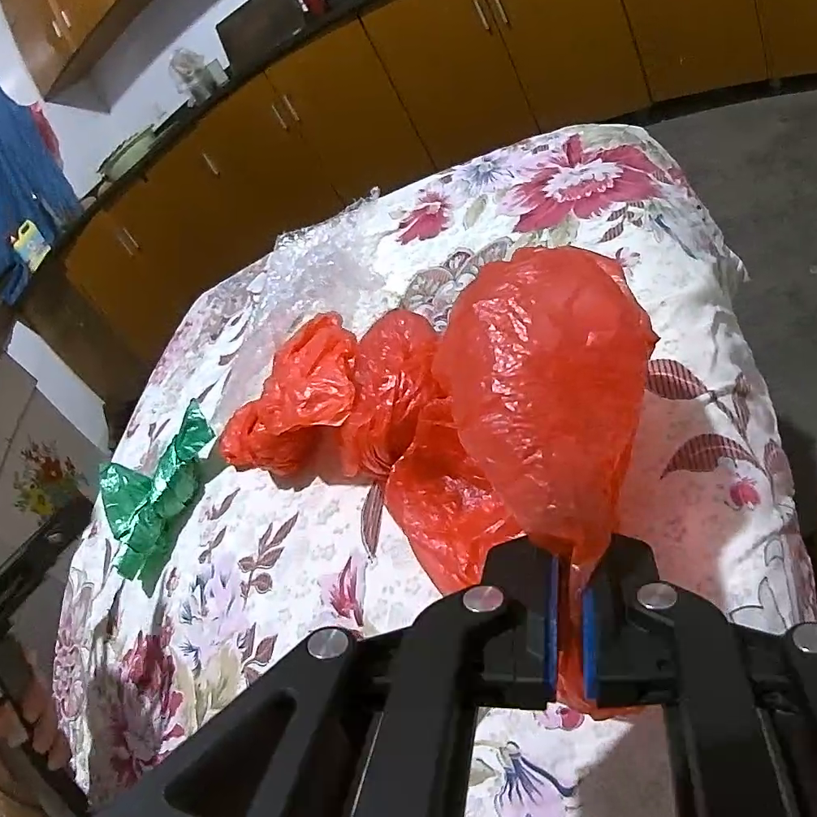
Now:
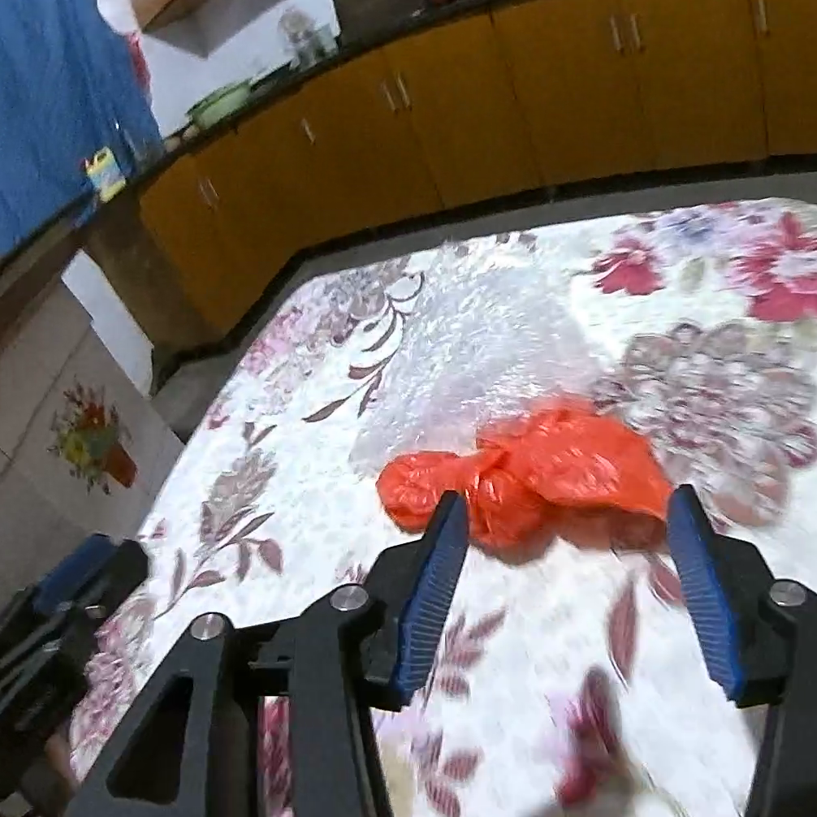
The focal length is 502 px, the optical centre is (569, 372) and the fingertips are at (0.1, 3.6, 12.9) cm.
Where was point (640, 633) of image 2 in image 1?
[383, 516]
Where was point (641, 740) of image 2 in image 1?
[380, 608]
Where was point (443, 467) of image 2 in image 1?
[254, 410]
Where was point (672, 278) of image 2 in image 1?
[458, 217]
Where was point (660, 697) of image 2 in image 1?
[395, 568]
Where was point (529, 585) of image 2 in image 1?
[315, 490]
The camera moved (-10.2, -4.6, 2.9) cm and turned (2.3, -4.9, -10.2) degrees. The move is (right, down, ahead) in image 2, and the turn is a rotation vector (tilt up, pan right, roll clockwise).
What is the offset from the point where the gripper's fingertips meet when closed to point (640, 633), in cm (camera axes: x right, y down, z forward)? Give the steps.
In image 1: (383, 516)
Lens distortion: too large to triangulate
Estimated depth ~ 17.6 cm
Right of the camera ~ 2.8 cm
Down from the camera ~ 10.2 cm
Offset = (right, down, depth) - fingertips = (2.8, 10.2, 17.6) - (0.1, 3.6, 12.9) = (2.7, 6.6, 4.7) cm
If I closed now, would that point be between the fingertips? no
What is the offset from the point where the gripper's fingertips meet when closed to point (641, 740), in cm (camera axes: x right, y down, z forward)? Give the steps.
In image 1: (380, 608)
Lens distortion: too large to triangulate
Estimated depth ~ 14.4 cm
Right of the camera ~ 2.6 cm
Down from the camera ~ 13.3 cm
Offset = (right, down, depth) - fingertips = (2.6, 13.3, 14.4) - (0.1, 3.6, 12.9) = (2.5, 9.7, 1.5) cm
If I closed now, would that point be between the fingertips? no
